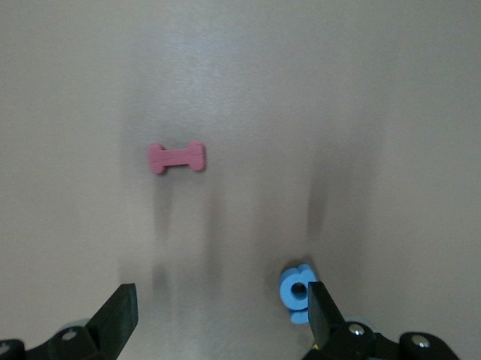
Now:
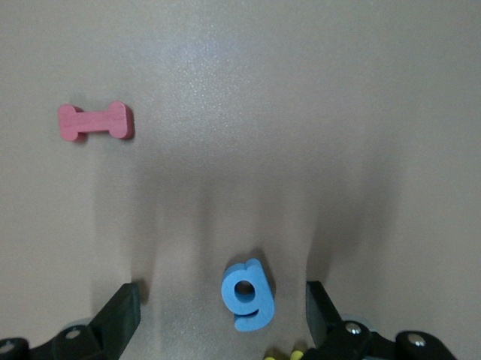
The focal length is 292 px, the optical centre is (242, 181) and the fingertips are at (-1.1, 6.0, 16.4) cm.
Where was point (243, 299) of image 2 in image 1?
[298, 297]
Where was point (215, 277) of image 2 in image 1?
[273, 279]
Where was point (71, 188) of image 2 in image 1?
[155, 210]
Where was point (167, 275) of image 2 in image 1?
[234, 279]
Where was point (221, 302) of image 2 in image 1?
[279, 300]
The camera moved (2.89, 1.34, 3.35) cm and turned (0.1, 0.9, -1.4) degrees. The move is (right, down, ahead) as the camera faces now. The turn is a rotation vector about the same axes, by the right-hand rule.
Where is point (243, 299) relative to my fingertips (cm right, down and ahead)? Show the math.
In image 1: (298, 297)
Lens distortion: small
Corrected for the turn = (298, 297) rotated by (-0.1, -0.9, 1.4) degrees = (290, 299)
Shift in x = 290 - 243 = 47 px
Pixels from centre = 290 - 242 = 48 px
Depth = (focal length · move right - pixels from centre · move ahead) / shift = (292 · 2.89 - 48 · 3.35) / 47 = (843.88 - 160.8) / 47 = 683.08 / 47 = 14.5 cm
Right of the camera = (x - centre x) · depth / focal length = (243 - 242) · 14.5 / 292 = 0.0 cm
Down from the camera = (y - centre y) · depth / focal length = (299 - 181) · 14.5 / 292 = 5.9 cm
Offset = (right, down, depth) - fingertips = (0.0, 5.9, 14.5) - (-1.1, 6.0, 16.4) = (1.1, -0.1, -1.9) cm
Between the fingers? yes
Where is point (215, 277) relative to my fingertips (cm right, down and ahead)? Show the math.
In image 1: (273, 279)
Lens distortion: small
Corrected for the turn = (273, 279) rotated by (-0.1, -0.9, 1.4) degrees = (266, 280)
Shift in x = 266 - 215 = 51 px
Pixels from centre = 266 - 242 = 24 px
Depth = (focal length · move right - pixels from centre · move ahead) / shift = (292 · 2.89 - 24 · 3.35) / 51 = (843.88 - 80.4) / 51 = 763.48 / 51 = 15.0 cm
Right of the camera = (x - centre x) · depth / focal length = (215 - 242) · 15.0 / 292 = -1.4 cm
Down from the camera = (y - centre y) · depth / focal length = (277 - 181) · 15.0 / 292 = 4.9 cm
Offset = (right, down, depth) - fingertips = (-1.4, 4.9, 15.0) - (-1.1, 6.0, 16.4) = (-0.3, -1.1, -1.4) cm
Between the fingers? maybe
